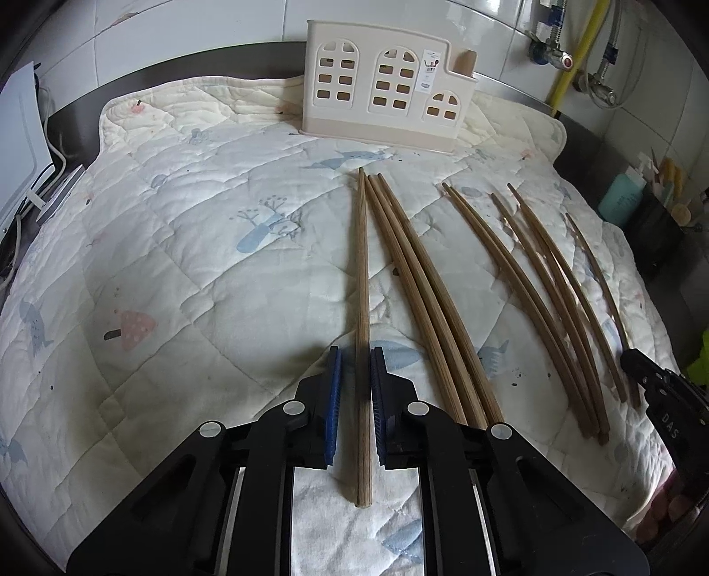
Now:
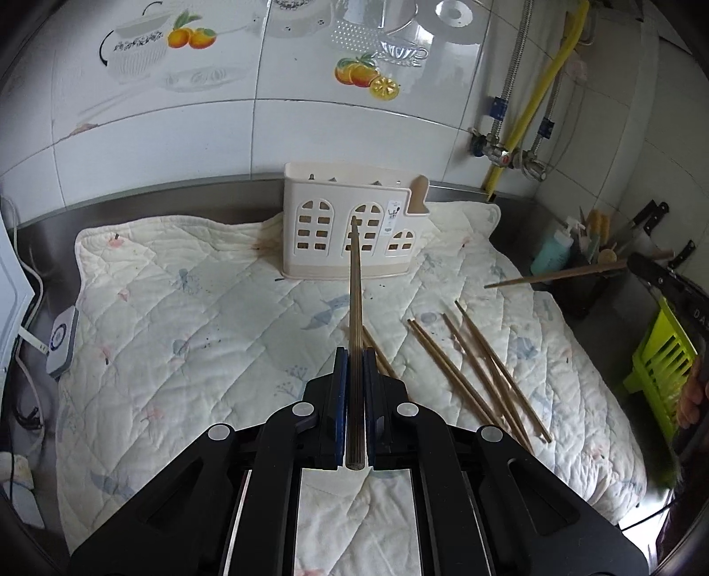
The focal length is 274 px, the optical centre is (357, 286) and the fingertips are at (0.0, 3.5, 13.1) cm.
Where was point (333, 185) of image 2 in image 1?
[358, 25]
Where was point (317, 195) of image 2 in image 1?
[341, 36]
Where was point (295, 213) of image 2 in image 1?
[315, 56]
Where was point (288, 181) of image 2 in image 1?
[310, 23]
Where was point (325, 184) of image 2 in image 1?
[350, 24]
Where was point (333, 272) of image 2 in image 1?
[359, 131]
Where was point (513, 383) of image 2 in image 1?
[582, 297]
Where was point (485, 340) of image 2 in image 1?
[546, 233]
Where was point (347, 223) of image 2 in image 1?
[374, 69]
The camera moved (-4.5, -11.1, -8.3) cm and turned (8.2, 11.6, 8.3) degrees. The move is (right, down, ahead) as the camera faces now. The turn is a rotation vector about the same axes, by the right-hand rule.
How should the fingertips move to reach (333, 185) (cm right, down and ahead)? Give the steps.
Match in image 1: (358, 25)
Lens distortion: too large to triangulate
Estimated depth: about 28.3 cm
Right of the camera: about -2.7 cm
Down from the camera: about -11.0 cm
Offset = (right, down, depth) - fingertips = (-2.7, -11.0, 28.3) - (0.0, 3.5, 13.1) = (-2.7, -14.5, 15.2) cm
Would the fingertips close on that exact spot? no
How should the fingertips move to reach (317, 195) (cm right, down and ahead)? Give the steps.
Match in image 1: (341, 36)
Lens distortion: too large to triangulate
Estimated depth: about 29.0 cm
Right of the camera: about -4.4 cm
Down from the camera: about -10.1 cm
Offset = (right, down, depth) - fingertips = (-4.4, -10.1, 29.0) - (0.0, 3.5, 13.1) = (-4.4, -13.6, 15.9) cm
Would the fingertips close on that exact spot? no
